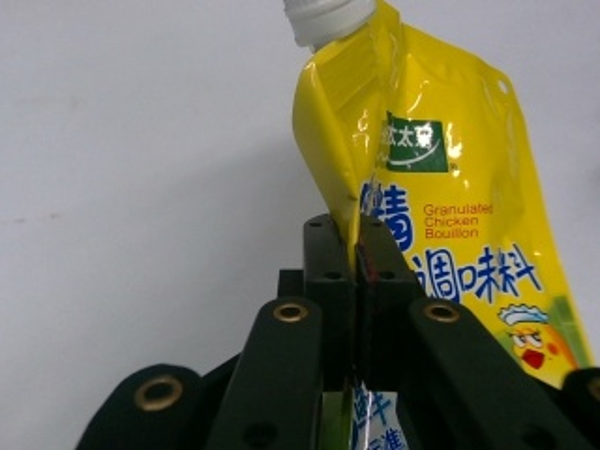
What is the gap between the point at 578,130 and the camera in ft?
0.788

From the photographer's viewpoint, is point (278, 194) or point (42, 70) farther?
point (42, 70)

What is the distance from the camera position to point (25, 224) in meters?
0.177

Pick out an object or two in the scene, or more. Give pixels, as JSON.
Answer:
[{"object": "yellow pouch", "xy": [437, 197]}]

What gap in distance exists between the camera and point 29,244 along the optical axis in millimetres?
172

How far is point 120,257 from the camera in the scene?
0.173 metres

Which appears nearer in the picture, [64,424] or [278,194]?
[64,424]

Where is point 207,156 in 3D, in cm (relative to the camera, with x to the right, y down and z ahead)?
(-4.7, -3.4, 20.5)

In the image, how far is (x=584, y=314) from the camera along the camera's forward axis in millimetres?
179

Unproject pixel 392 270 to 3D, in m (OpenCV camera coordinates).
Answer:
(0.019, 0.009, 0.083)

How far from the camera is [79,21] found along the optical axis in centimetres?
24.8

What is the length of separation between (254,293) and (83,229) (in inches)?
3.17

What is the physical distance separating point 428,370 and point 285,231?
0.416 feet

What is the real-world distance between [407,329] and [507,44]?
279 mm

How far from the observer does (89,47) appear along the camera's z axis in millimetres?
237

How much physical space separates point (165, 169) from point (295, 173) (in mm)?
63

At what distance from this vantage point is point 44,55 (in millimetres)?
231
